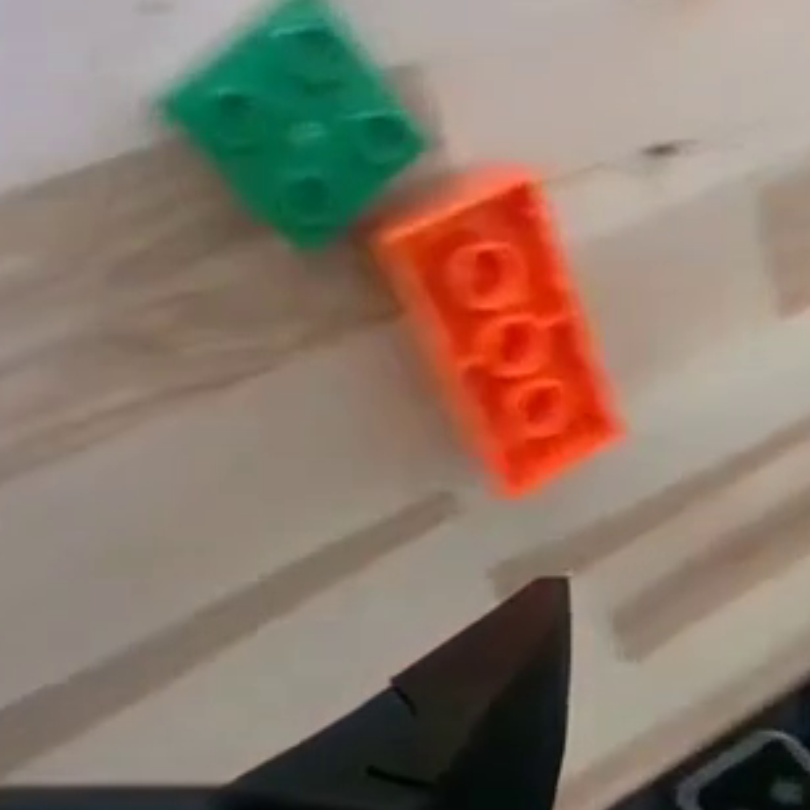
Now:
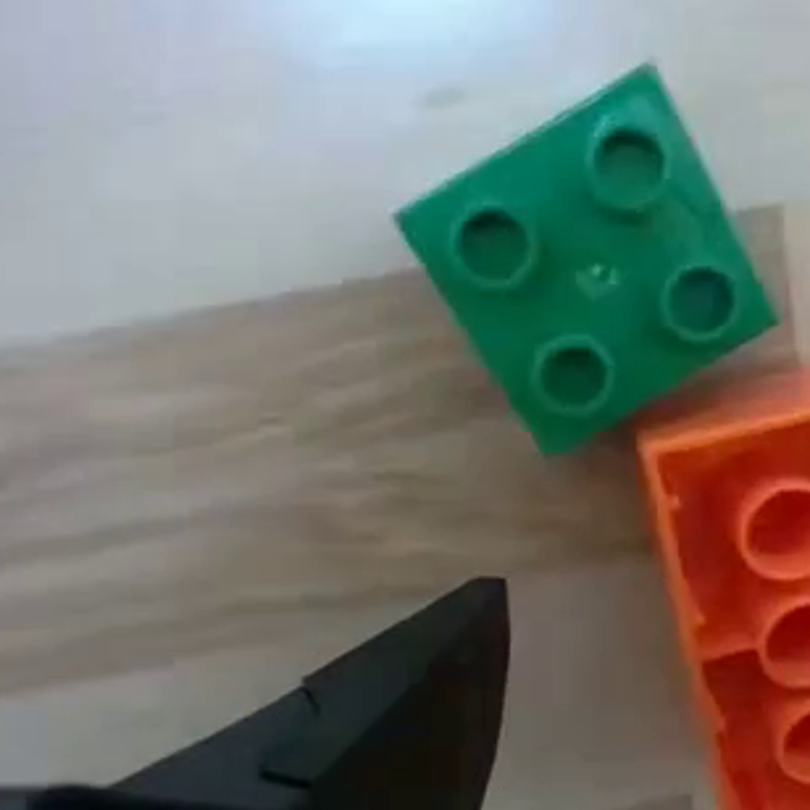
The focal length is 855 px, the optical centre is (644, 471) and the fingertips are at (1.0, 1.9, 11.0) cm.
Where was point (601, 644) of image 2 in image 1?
[370, 389]
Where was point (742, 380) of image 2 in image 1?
[418, 186]
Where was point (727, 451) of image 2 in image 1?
[437, 230]
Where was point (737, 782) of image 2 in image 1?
[499, 444]
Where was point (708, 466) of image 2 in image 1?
[428, 242]
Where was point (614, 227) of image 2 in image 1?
[313, 95]
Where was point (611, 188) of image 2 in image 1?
[313, 69]
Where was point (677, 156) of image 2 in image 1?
[347, 42]
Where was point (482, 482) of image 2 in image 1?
[254, 290]
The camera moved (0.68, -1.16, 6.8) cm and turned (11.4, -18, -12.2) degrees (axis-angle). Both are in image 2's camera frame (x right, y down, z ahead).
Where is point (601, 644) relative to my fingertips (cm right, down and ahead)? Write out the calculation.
Same point in image 1: (370, 389)
Lens distortion: small
Without the rotation = (370, 389) rotated by (-11.4, 18, 12.2) degrees = (651, 534)
Shift in y = 534 - 644 = -110 px
Pixels from centre = 534 - 471 = 63 px
Depth = (focal length * move down - pixels from centre * move ahead) / shift = (855 * (-1.16) - 63 * 6.8) / (-110) = (-991.8 - 428.4) / (-110) = -1420.2 / (-110) = 12.9 cm
Right of the camera = (x - centre x) * depth / focal length = (601 - 644) * 12.9 / 855 = -0.6 cm
Down from the camera = (y - centre y) * depth / focal length = (644 - 471) * 12.9 / 855 = 2.6 cm
From the fingertips = (right, down, depth) - fingertips = (-0.6, 2.6, 12.9) - (1.0, 1.9, 11.0) = (-1.6, 0.7, 1.9) cm
Between the fingers? no
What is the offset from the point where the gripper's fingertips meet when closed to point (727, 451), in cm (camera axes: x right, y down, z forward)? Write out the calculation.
Same point in image 1: (437, 230)
Lens distortion: small
Without the rotation = (437, 230) rotated by (-11.4, 18, 12.2) degrees = (746, 401)
Shift in y = 401 - 451 = -50 px
Pixels from centre = 401 - 471 = -70 px
Depth = (focal length * move down - pixels from centre * move ahead) / shift = (855 * (-1.16) - (-70) * 6.8) / (-50) = (-991.8 - (-476)) / (-50) = -515.8 / (-50) = 10.3 cm
Right of the camera = (x - centre x) * depth / focal length = (727 - 644) * 10.3 / 855 = 1.0 cm
Down from the camera = (y - centre y) * depth / focal length = (451 - 471) * 10.3 / 855 = -0.2 cm
From the fingertips = (right, down, depth) - fingertips = (1.0, -0.2, 10.3) - (1.0, 1.9, 11.0) = (0.0, -2.1, -0.7) cm
Between the fingers? no
